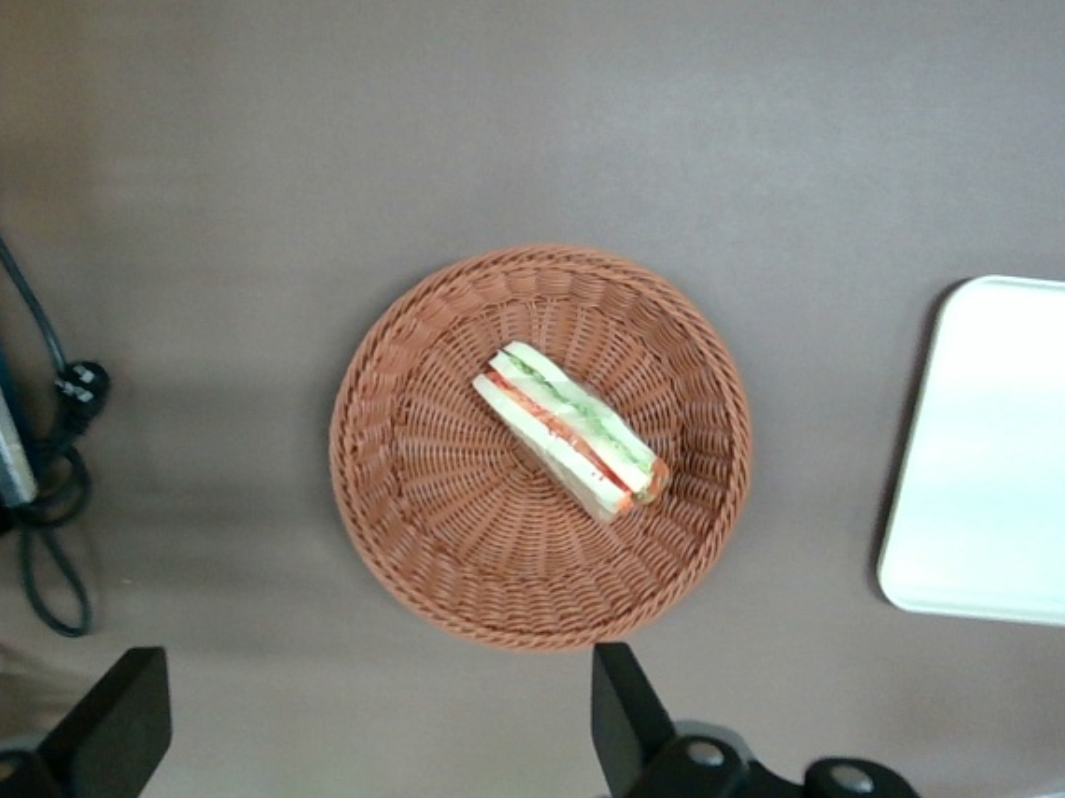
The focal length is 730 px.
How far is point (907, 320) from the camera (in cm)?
53.8
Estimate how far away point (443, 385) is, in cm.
54.1
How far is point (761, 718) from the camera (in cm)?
61.0
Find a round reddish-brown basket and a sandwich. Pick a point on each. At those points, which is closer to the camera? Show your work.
Round reddish-brown basket: pixel (430, 516), depth ≈ 56.3 cm
Sandwich: pixel (572, 432), depth ≈ 49.5 cm
Compare the depths: 49.5 < 56.3
Answer: sandwich
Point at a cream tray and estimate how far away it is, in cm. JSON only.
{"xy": [993, 460], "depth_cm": 55.7}
